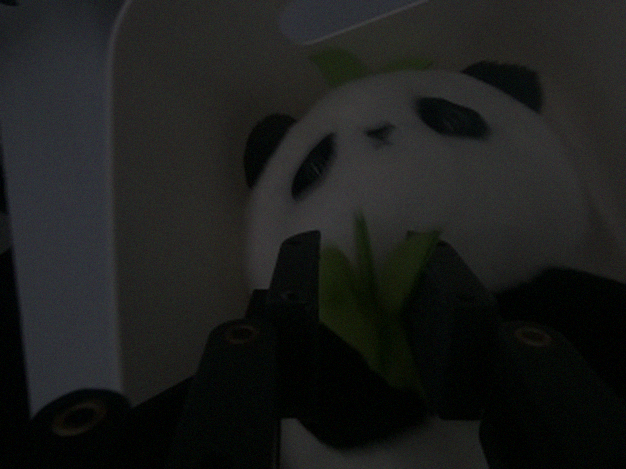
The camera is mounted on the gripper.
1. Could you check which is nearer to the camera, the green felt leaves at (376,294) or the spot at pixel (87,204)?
green felt leaves at (376,294)
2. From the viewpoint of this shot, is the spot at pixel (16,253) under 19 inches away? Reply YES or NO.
YES
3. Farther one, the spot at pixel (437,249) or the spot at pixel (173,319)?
spot at pixel (173,319)
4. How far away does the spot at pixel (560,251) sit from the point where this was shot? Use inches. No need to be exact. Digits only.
6
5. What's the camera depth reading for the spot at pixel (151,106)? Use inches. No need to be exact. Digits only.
6
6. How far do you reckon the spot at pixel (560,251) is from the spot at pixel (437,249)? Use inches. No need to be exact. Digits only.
3
